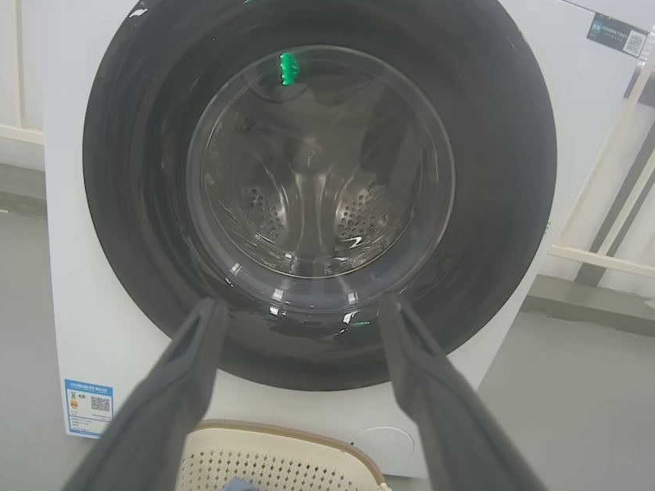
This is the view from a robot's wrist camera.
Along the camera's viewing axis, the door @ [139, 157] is 36.6cm out.
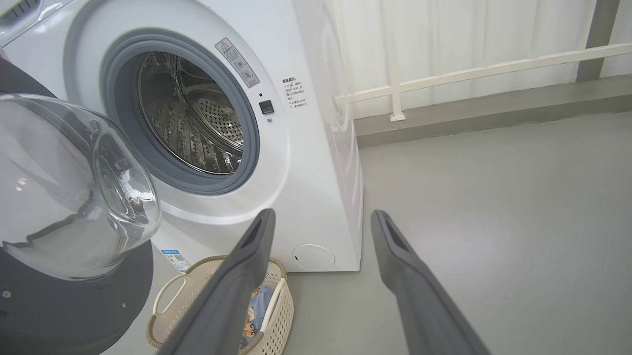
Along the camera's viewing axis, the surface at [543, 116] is 95.7cm out.
